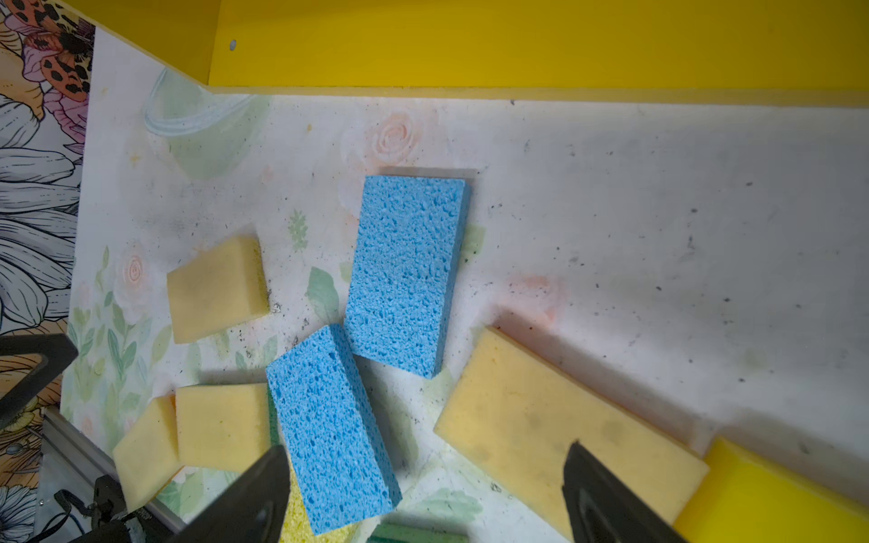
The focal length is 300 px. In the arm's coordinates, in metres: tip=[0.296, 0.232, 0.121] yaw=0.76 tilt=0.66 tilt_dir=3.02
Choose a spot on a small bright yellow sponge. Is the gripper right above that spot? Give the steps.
Small bright yellow sponge: at (752, 502)
Spot straight below the gripper: (490, 384)
Gap right in the image ≈ 0.109 m
Gap up in the image ≈ -0.032 m
Image right, in the arm's axes = (cos(yaw), sin(yaw)) = (cos(0.76), sin(0.76)) = (0.725, 0.689)
Image up, in the arm's axes = (-sin(yaw), cos(yaw)) = (-0.689, 0.725)
Move = gap right × image right + gap up × image up = 0.109 × (0.725, 0.689) + (-0.032) × (-0.689, 0.725) = (0.101, 0.052) m
Target = tip + move = (0.296, 0.232) + (0.101, 0.052) = (0.397, 0.284) m
Distance to move = √(0.101² + 0.052²) = 0.114 m
Lined up (within 0.02 m)? 0.114 ≥ 0.02, so no
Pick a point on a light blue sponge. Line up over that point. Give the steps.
Light blue sponge: at (348, 485)
Spot straight below the gripper: (490, 384)
Gap right in the image ≈ -0.094 m
Gap up in the image ≈ -0.070 m
Image right, in the arm's axes = (cos(yaw), sin(yaw)) = (cos(0.76), sin(0.76)) = (0.725, 0.689)
Image up, in the arm's axes = (-sin(yaw), cos(yaw)) = (-0.689, 0.725)
Move = gap right × image right + gap up × image up = -0.094 × (0.725, 0.689) + (-0.070) × (-0.689, 0.725) = (-0.020, -0.116) m
Target = tip + move = (0.296, 0.232) + (-0.020, -0.116) = (0.276, 0.116) m
Distance to move = √((-0.020)² + (-0.116)²) = 0.118 m
Lined up before the move (within 0.02 m)? 0.118 ≥ 0.02, so no
